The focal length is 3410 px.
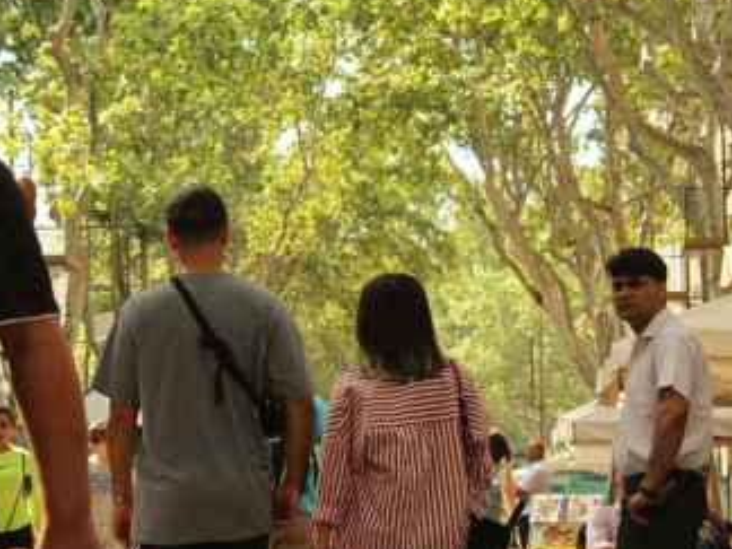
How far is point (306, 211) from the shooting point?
58585mm

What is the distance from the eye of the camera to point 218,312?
9.73m

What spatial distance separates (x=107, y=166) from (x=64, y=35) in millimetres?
6557

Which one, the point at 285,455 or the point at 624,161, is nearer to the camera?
the point at 285,455

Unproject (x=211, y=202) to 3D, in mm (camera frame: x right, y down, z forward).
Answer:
(-447, -209, 9827)

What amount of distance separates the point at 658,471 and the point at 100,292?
59.3 metres

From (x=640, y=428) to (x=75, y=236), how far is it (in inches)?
1397

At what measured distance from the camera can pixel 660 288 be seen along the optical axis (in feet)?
36.8

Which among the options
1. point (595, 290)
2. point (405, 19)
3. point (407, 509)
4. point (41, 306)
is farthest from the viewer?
point (595, 290)

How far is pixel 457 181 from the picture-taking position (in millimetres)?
52902

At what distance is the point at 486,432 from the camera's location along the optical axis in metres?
9.80

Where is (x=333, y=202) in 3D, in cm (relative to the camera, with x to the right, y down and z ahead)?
(-56, -124, 5866)

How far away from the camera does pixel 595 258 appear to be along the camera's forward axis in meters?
49.4

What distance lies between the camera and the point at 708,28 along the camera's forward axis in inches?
1129

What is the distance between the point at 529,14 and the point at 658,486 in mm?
24880

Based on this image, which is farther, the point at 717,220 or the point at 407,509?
the point at 717,220

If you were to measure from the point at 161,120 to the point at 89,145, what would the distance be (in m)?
9.55

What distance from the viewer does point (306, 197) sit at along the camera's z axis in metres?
58.4

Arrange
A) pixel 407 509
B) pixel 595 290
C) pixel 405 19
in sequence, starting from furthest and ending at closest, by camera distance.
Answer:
pixel 595 290
pixel 405 19
pixel 407 509

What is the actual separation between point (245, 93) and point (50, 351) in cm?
4874

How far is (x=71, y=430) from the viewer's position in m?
5.22

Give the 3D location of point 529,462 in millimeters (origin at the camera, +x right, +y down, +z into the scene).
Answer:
(1600, 1833, 33377)

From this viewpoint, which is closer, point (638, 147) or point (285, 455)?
point (285, 455)
